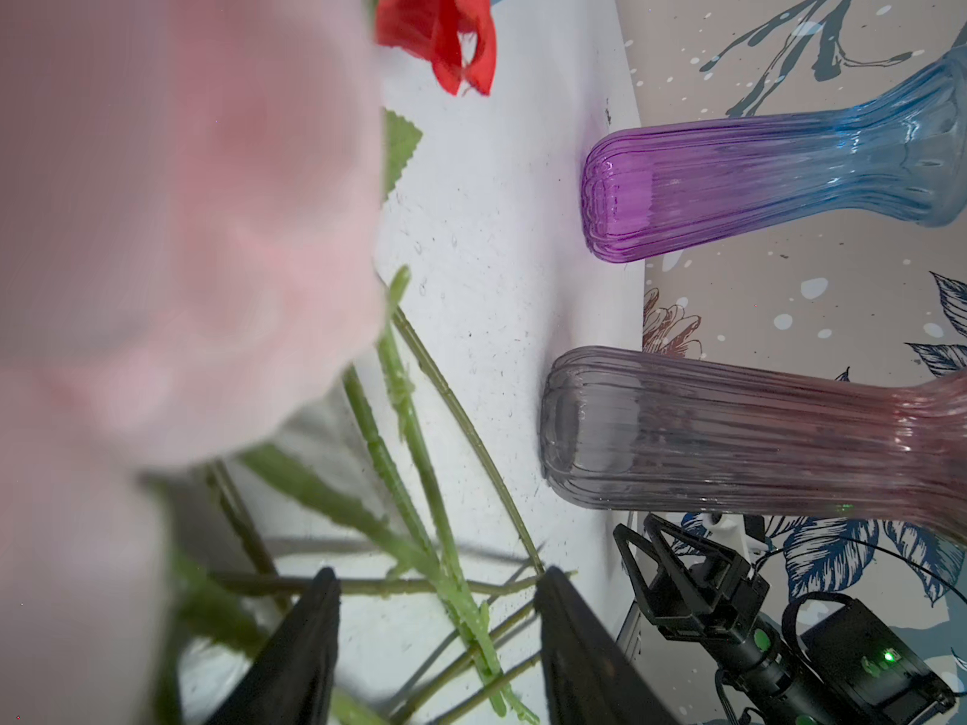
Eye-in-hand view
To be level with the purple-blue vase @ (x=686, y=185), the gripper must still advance 272 millimetres.
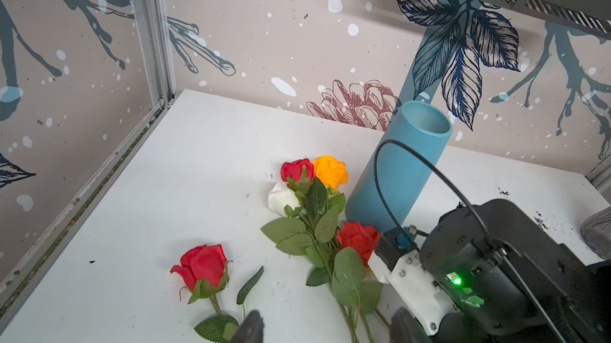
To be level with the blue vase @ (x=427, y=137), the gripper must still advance 248 millimetres.
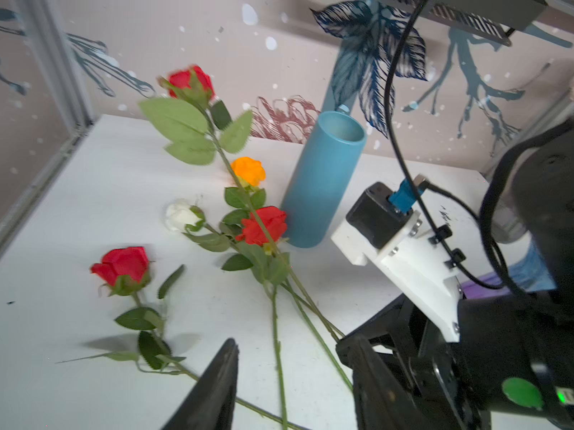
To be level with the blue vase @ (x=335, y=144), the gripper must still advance 243 millimetres.
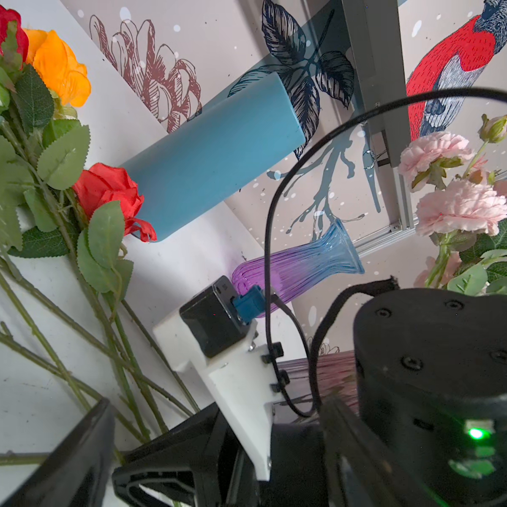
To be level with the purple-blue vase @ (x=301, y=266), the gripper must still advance 374 millimetres.
